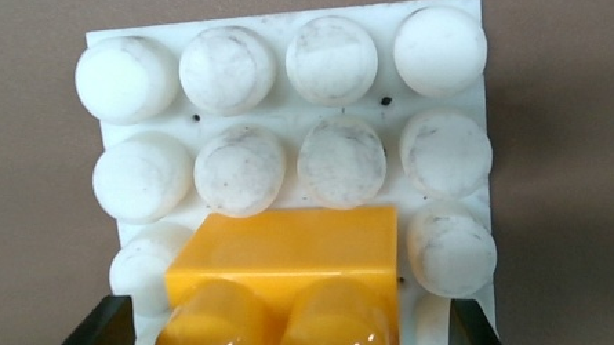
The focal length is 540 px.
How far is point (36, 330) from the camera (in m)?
0.200
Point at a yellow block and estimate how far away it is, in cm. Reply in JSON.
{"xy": [284, 289], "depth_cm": 14.1}
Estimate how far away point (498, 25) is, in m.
0.175
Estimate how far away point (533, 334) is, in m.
0.192
